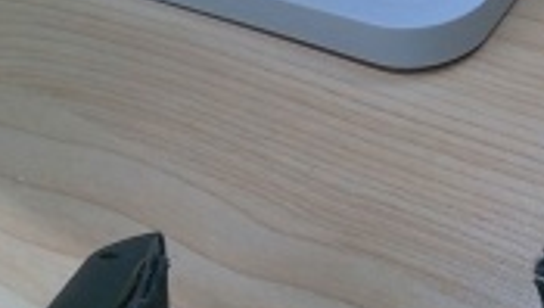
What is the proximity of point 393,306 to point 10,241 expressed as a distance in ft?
0.31

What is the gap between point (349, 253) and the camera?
144 millimetres

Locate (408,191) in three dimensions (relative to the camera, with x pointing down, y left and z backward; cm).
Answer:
(0.9, -3.1, -15.3)

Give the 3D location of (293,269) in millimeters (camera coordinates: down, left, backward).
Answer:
(25, -5, -144)

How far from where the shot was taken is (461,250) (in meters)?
0.14

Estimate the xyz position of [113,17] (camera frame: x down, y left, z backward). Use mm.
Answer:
(-42, 49, -220)

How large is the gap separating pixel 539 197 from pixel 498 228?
0.01 metres

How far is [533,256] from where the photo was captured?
135 millimetres

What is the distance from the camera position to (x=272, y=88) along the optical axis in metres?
0.18

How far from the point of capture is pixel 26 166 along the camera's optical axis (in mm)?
182

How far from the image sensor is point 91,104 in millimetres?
195

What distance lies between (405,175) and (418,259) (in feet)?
0.08

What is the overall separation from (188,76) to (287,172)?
0.05m

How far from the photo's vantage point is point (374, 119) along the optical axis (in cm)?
16.9

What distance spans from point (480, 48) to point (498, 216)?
5.5 centimetres

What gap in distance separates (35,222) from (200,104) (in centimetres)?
5.2

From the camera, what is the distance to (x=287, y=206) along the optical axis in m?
0.16

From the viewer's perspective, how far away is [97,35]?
21.6 centimetres
